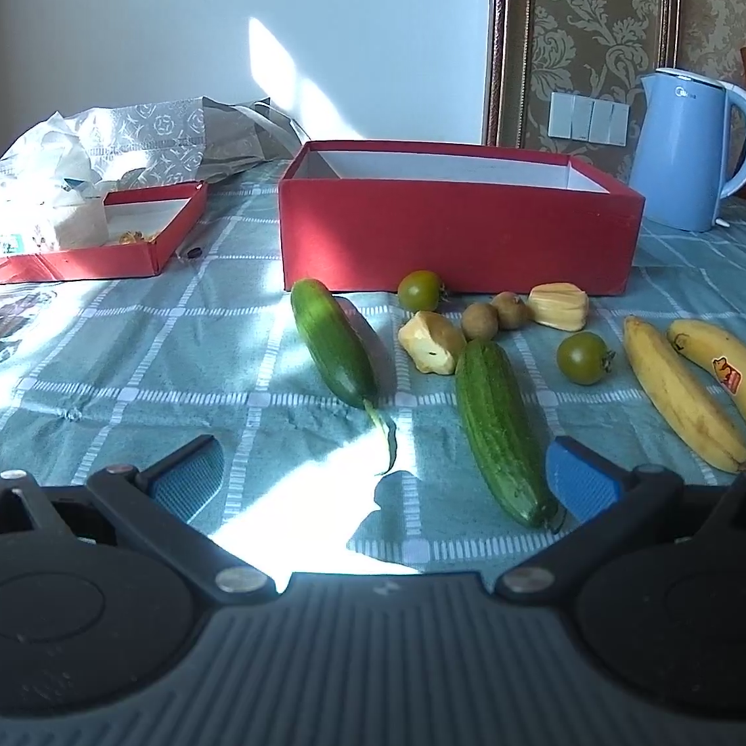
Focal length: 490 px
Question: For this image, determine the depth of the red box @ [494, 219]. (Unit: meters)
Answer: 0.375 metres

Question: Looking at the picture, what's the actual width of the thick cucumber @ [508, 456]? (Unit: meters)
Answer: 0.033 metres

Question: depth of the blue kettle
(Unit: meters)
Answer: 0.569 metres

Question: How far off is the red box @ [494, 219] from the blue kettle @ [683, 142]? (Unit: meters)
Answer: 0.427 metres

